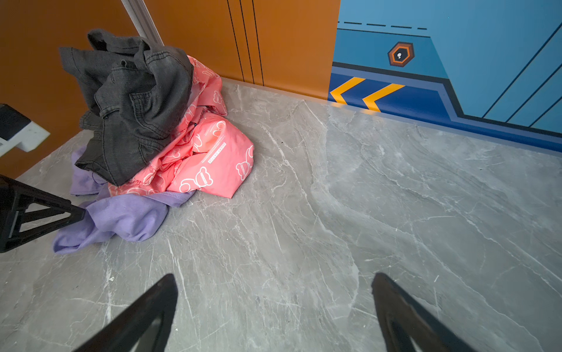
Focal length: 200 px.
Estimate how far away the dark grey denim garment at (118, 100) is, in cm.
33.2
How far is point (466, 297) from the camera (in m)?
0.252
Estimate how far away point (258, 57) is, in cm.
55.6
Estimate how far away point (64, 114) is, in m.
0.546
